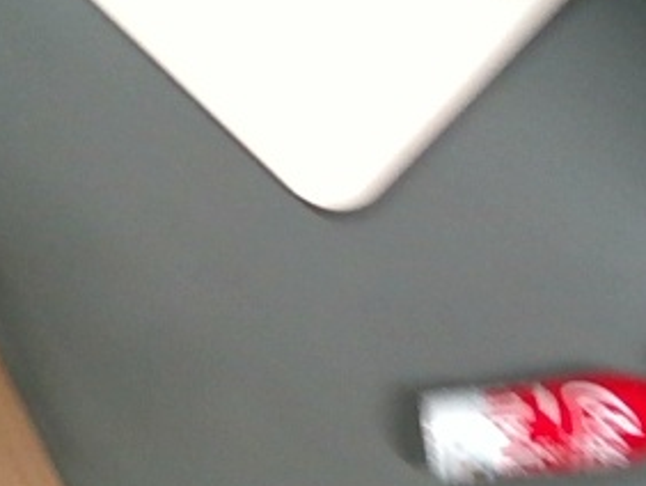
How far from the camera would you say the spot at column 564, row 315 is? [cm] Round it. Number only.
55

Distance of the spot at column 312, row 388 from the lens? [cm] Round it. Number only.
57

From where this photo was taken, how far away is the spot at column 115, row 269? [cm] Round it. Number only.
58

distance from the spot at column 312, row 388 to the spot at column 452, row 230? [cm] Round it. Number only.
14

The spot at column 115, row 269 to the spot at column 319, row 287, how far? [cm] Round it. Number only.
14

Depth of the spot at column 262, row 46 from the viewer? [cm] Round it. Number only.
57

